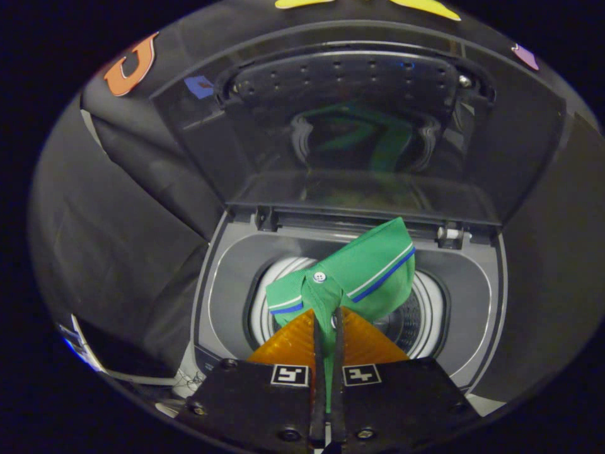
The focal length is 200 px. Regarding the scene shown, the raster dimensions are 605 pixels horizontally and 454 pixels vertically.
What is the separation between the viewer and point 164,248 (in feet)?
2.72

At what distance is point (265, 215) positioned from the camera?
232 mm

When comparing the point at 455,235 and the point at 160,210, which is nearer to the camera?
the point at 455,235

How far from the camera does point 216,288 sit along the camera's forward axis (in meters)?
0.21

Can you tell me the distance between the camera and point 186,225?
90.8 centimetres

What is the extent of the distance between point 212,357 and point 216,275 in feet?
0.39

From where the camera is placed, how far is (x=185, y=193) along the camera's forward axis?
760 mm

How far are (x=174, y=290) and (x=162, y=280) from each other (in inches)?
5.50

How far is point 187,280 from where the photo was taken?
3.531ft

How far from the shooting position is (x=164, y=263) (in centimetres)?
86.1

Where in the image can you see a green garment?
(363, 271)

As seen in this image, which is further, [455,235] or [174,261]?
[174,261]

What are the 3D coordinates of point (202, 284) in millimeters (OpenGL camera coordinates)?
(-121, -76, -211)

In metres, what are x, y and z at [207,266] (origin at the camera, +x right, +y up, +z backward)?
(-0.116, -0.053, -0.220)

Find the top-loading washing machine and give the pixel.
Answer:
[476,277]

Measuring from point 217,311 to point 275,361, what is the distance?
6.16 inches

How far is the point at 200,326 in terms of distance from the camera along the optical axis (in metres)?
0.19

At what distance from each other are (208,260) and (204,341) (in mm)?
116
